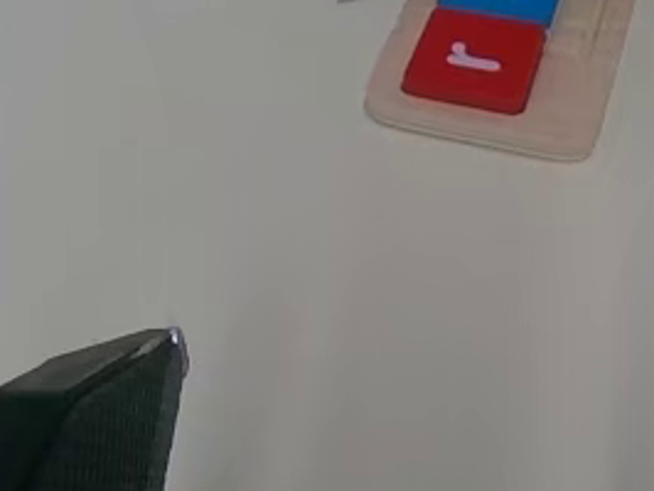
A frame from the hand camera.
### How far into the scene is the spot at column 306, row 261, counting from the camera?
8.7 inches

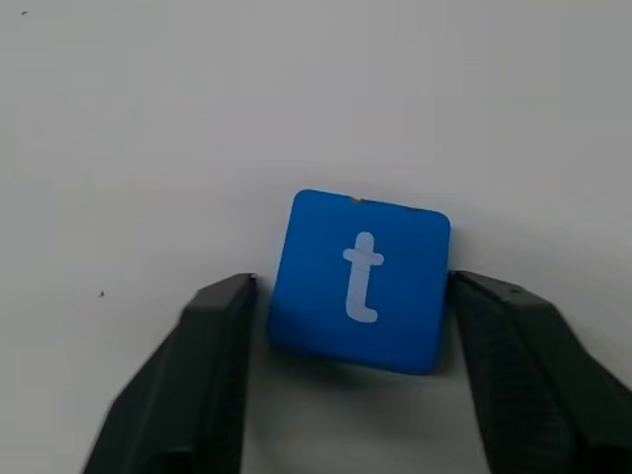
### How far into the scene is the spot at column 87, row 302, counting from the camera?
4.2 inches

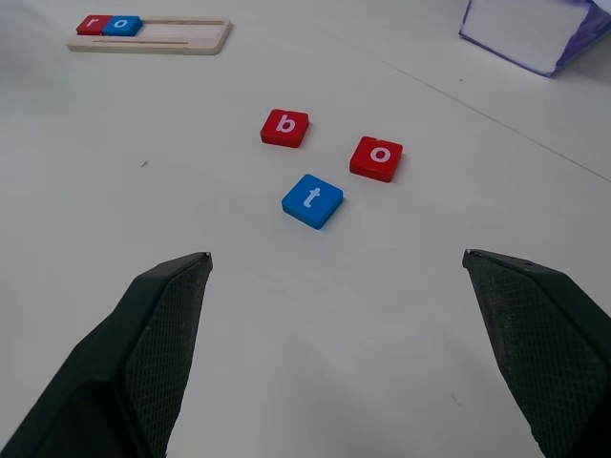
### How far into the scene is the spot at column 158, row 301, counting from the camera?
2.7 inches

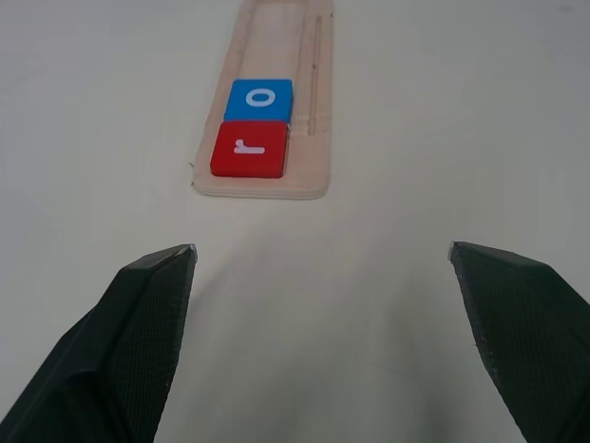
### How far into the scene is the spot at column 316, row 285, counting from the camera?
5.5 inches

